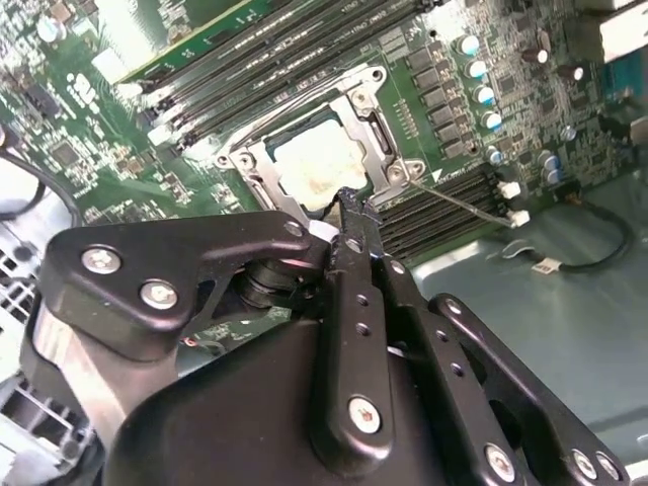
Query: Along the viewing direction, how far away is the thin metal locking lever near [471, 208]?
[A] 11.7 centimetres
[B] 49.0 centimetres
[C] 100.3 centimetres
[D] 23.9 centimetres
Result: [D]
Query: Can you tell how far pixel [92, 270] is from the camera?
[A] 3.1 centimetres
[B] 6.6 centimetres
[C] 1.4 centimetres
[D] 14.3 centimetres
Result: [B]
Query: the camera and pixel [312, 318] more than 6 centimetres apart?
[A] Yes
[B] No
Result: [A]
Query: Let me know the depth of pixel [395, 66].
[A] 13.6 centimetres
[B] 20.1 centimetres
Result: [B]
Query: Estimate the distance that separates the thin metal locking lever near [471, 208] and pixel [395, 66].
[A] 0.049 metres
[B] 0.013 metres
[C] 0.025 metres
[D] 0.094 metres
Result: [D]
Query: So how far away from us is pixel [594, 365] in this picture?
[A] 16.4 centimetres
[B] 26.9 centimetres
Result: [A]
